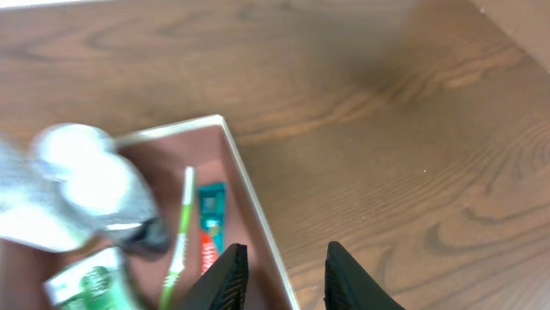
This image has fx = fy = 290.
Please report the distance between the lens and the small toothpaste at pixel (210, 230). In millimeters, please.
302 mm

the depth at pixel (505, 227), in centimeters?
37.1 cm

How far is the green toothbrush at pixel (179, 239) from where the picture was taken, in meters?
0.302 m

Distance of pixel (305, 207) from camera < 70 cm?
Yes

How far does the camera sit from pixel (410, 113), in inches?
17.6 in

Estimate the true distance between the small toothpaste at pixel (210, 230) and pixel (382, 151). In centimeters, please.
25.8 cm

